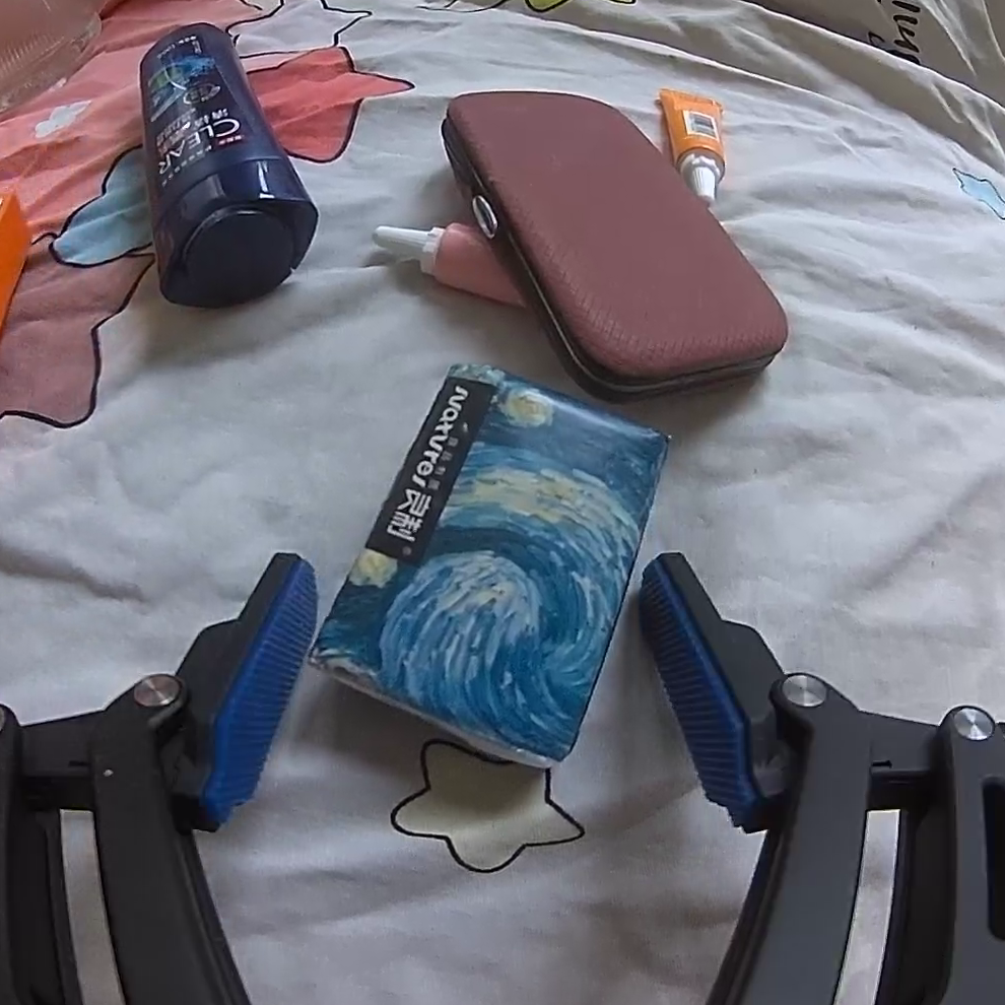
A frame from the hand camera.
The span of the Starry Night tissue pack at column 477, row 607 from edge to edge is 0.042 m.
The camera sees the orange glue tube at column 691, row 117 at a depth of 0.176 m.
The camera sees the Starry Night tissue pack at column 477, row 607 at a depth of 0.094 m.
